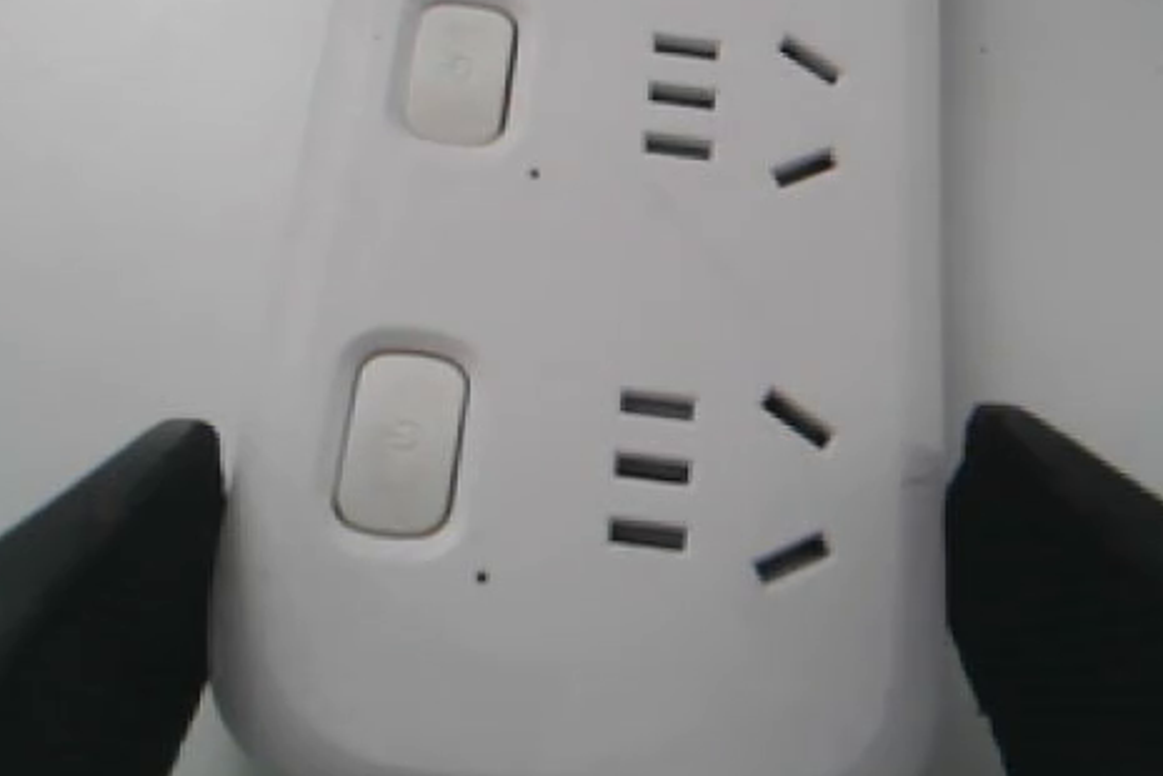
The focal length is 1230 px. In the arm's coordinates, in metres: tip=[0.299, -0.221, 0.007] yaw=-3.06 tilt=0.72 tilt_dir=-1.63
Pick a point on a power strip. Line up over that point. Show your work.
Power strip: pixel (584, 544)
Going straight down, the gripper lands at: (593, 553)
Gap right in the picture ≈ -0.002 m
Gap up in the picture ≈ -0.001 m
Picture right, in the arm's axes = (cos(yaw), sin(yaw)) = (cos(-3.06), sin(-3.06)) = (-0.997, -0.082)
Picture up, in the arm's axes = (-sin(yaw), cos(yaw)) = (0.082, -0.997)
Move = gap right * picture right + gap up * picture up = -0.002 * (-0.997, -0.082) + (-0.001) * (0.082, -0.997) = (0.002, 0.001) m
New position = tip + move = (0.299, -0.221) + (0.002, 0.001) = (0.301, -0.220) m
Length of the move = sqrt(0.002^2 + 0.001^2) = 0.002 m
Lined up before moving (within 0.02 m)? 0.002 < 0.02, so yes
